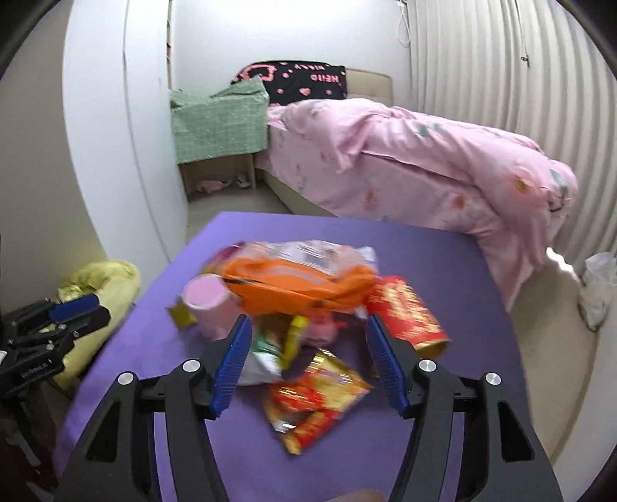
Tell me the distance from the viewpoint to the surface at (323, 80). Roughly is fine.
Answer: 67in.
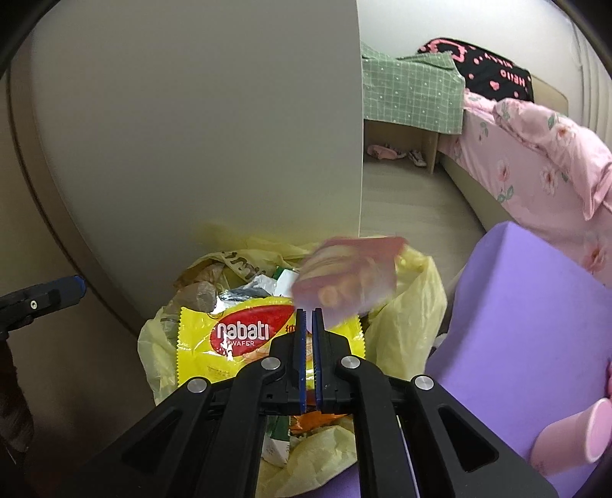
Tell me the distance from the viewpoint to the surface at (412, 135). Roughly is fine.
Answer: 60in.
